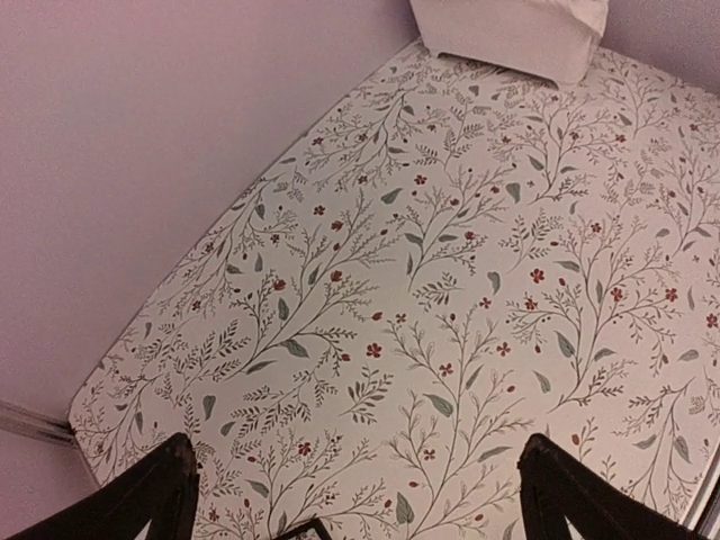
farther from camera: point (186, 141) or point (375, 367)?
(A) point (375, 367)
(B) point (186, 141)
B
Quick one: depth of point (44, 110)?
(A) 17 centimetres
(B) 30 centimetres
B
Has point (147, 159) got more than 30 centimetres of space between it and the camera?
(A) Yes
(B) No
A
